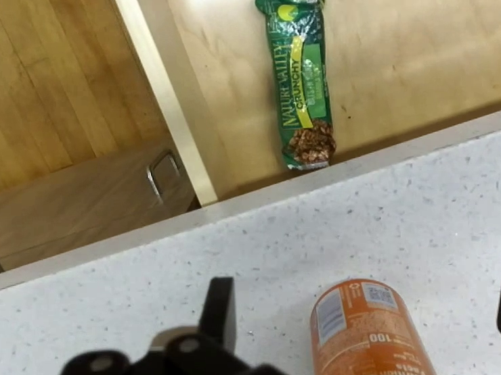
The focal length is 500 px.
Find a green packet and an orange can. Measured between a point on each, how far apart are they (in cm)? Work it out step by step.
Green packet: pixel (290, 26), depth: about 35.4 cm
Orange can: pixel (371, 363), depth: about 21.1 cm
Gap in the image plane: about 20.9 cm
Depth gap = 35.4 - 21.1 = 14.3 cm
Total distance = sqrt(gap in the image plane^2 + depth gap^2) = sqrt(20.9^2 + 14.3^2) = 25.3 cm
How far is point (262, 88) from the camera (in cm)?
38.7
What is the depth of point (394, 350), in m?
0.219
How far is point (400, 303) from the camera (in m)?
0.273
